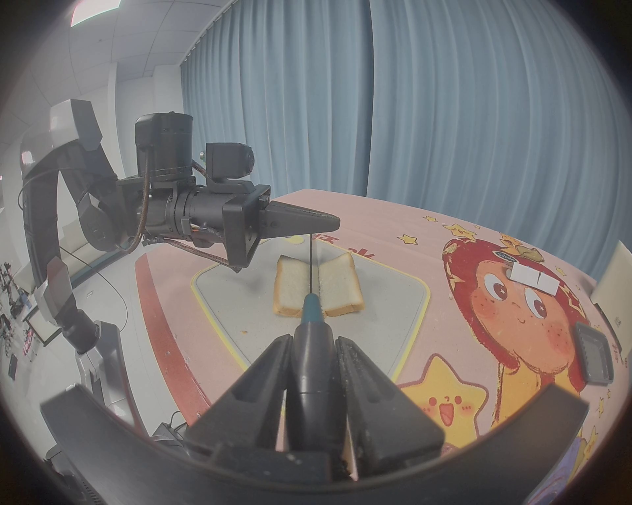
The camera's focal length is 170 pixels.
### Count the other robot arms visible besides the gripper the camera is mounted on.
One arm

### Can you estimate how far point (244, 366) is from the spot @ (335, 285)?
roughly 11.4 centimeters

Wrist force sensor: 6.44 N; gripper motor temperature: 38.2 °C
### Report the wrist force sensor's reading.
The wrist force sensor reads 6.44 N.

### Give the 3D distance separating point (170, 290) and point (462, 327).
roughly 35.6 centimeters

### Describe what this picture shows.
A robot gripper holds a thin blade over sliced white bread on a grey board, with a second robot arm reaching in from the left over a pink cartoon-printed table in front of blue curtains.

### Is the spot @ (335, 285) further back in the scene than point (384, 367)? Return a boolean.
true

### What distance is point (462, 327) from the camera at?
roughly 13.4 centimeters

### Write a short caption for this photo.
Robot arms work together to cut bread on a colourful cartoon table.

